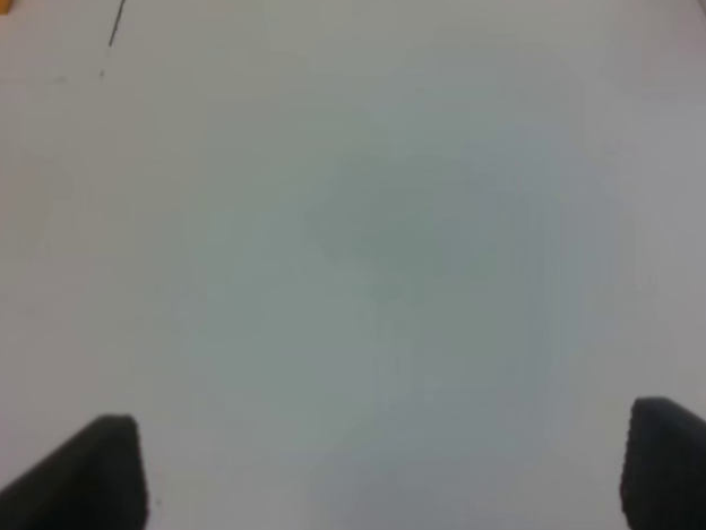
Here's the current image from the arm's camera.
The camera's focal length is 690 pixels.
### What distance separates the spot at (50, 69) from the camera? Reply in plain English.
Roughly 50.5 cm.

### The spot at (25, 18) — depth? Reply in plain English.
It's roughly 53.9 cm from the lens.

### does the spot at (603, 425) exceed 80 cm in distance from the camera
No

